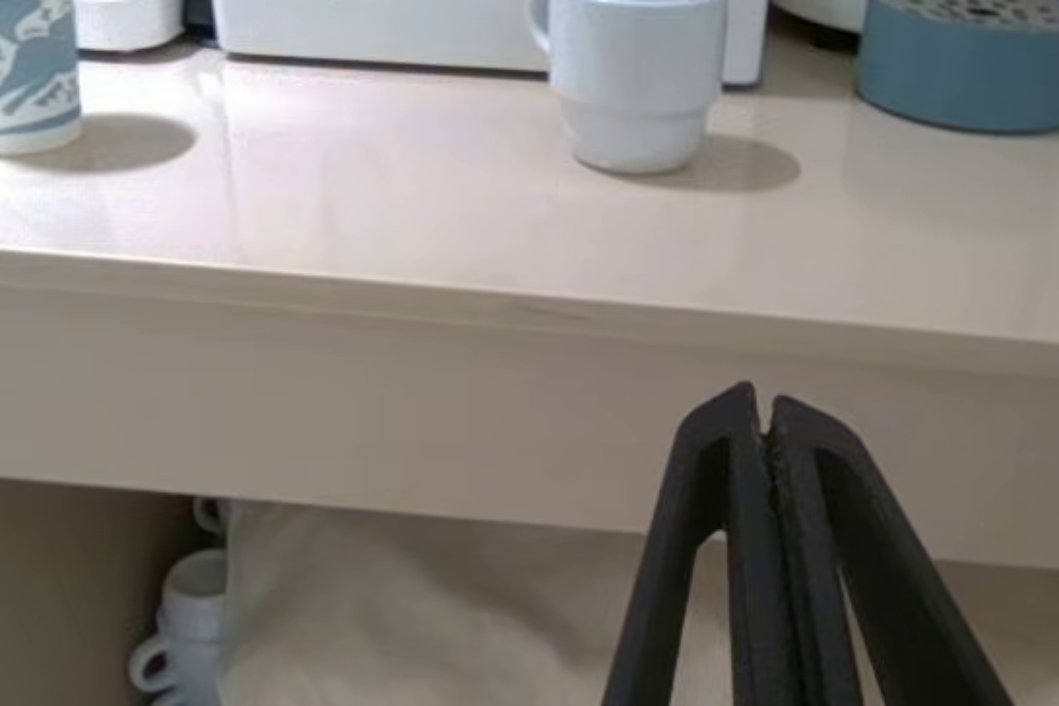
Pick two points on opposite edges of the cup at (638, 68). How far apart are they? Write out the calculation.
Physical span ≈ 7.2 cm
Endpoints: (549, 68), (722, 68)
Span in pixels = 722 − 549 = 173 px
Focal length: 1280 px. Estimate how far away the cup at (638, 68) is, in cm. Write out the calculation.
Depth = focal length × physical span / span in pixels = 1280 × 7.2 / 173 = 53.3 cm
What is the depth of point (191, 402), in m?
0.48
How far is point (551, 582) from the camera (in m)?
0.78
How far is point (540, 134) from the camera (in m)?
0.58
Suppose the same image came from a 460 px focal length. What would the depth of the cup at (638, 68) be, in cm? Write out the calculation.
Depth = focal length × physical span / span in pixels = 460 × 7.2 / 173 = 19.1 cm
